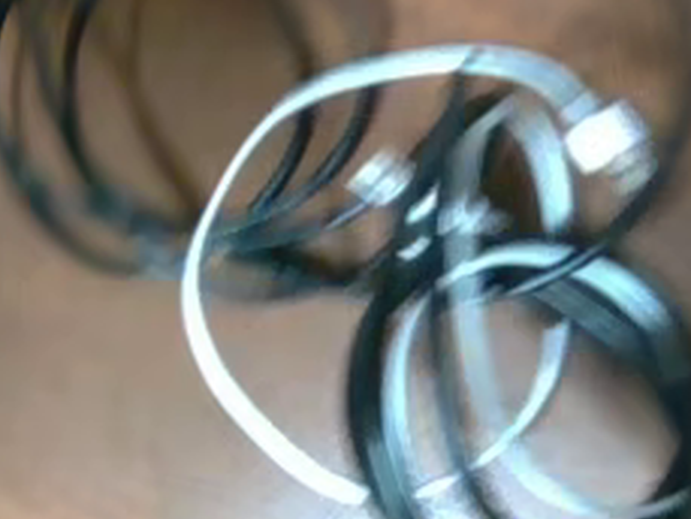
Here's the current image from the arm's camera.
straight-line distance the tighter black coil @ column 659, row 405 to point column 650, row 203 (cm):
5.5
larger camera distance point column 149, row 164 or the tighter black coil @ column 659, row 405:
point column 149, row 164
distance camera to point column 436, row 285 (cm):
26.9
